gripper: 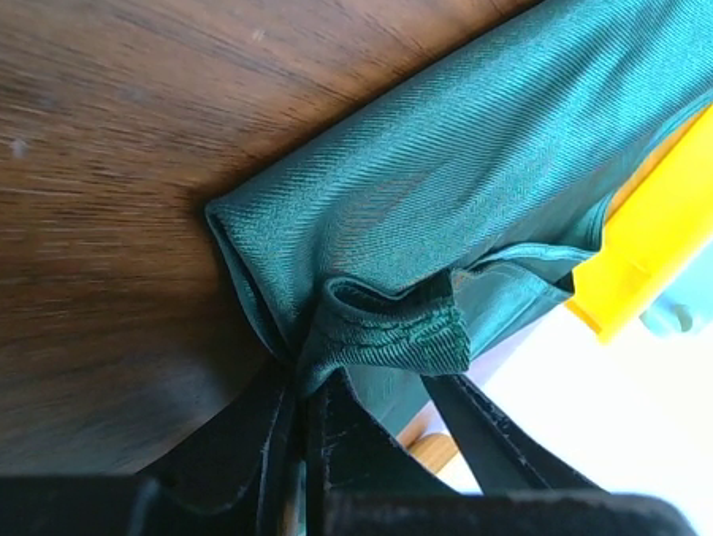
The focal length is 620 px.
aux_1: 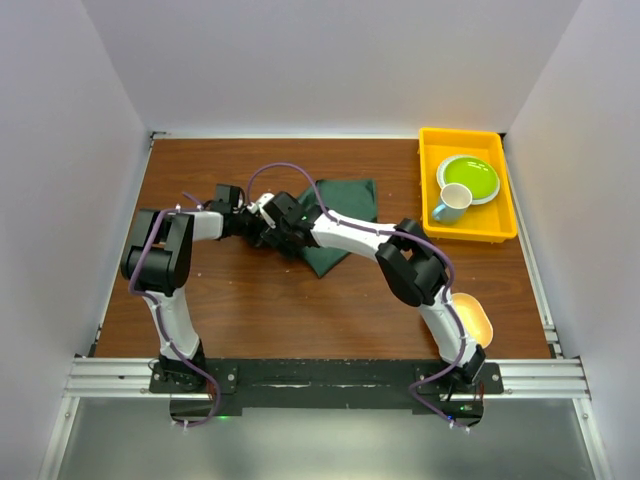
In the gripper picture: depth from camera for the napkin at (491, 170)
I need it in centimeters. about 13.0 cm
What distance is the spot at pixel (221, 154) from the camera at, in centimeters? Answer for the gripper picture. about 8.0 cm
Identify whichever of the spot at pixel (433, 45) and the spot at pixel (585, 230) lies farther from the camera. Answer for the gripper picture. the spot at pixel (585, 230)
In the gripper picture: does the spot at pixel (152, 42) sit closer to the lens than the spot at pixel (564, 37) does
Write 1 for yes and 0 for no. 1
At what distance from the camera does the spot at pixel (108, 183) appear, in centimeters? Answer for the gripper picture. about 6.9 cm
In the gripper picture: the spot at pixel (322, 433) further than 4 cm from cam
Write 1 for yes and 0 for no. 1
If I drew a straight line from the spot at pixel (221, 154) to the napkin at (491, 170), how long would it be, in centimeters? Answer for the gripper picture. about 6.9 cm
